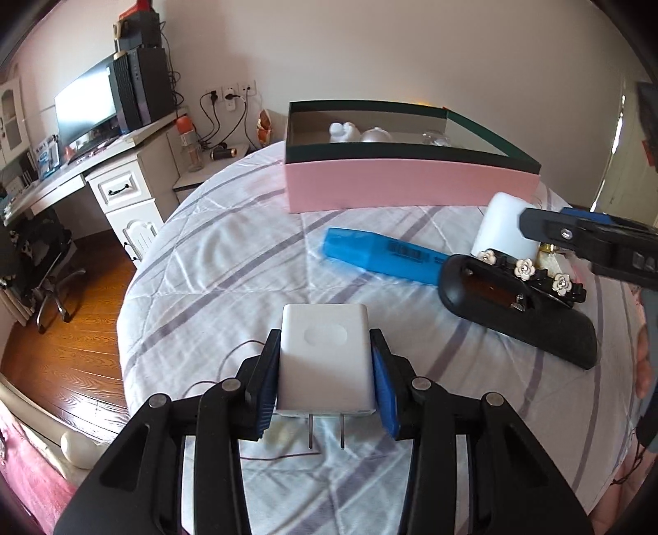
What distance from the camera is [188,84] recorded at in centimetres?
89.3

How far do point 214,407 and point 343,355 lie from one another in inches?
2.18

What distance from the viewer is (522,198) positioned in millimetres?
220

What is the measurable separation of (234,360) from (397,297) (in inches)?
3.89

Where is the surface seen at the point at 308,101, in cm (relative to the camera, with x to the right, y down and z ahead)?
(-2.3, -26.8, 33.6)

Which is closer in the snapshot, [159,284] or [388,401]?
[388,401]

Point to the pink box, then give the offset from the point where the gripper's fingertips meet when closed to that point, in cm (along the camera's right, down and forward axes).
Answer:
(411, 189), offset (7.9, -10.7, 7.9)

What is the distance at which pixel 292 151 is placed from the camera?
0.180 meters

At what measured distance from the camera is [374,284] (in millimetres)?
155

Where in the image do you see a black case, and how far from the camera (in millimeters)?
(518, 309), 112 millimeters

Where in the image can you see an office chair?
[45, 263]

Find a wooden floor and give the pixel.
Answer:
(69, 329)

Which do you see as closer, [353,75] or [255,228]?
[255,228]

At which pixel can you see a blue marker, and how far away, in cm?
(382, 255), 15.5 cm

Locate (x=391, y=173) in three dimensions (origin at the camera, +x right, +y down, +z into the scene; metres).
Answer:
(0.057, -0.082, 0.197)

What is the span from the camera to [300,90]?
1030mm

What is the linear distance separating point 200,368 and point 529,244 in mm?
225

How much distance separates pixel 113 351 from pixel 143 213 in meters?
0.667

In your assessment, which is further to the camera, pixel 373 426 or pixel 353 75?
pixel 353 75

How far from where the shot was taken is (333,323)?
11.0cm

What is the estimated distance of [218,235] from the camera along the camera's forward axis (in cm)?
19.1

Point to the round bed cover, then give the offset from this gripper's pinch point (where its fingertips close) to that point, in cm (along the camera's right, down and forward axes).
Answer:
[214,263], offset (-7.7, -4.0, 3.8)

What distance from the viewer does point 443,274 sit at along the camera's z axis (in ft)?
0.449
